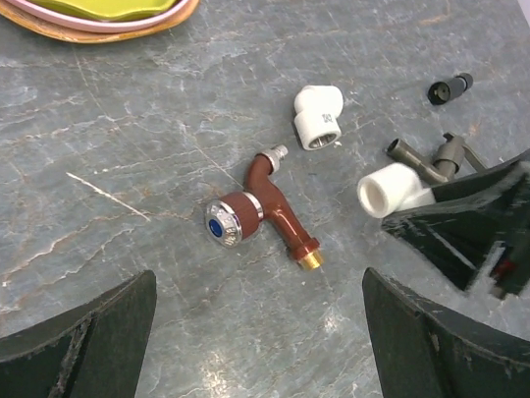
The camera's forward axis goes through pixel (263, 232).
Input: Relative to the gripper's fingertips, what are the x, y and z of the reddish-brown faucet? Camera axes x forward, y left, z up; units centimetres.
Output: (13.2, 1.9, 3.1)
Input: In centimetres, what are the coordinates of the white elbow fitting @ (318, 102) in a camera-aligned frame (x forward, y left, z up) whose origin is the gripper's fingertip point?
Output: (20.5, -5.2, 13.8)
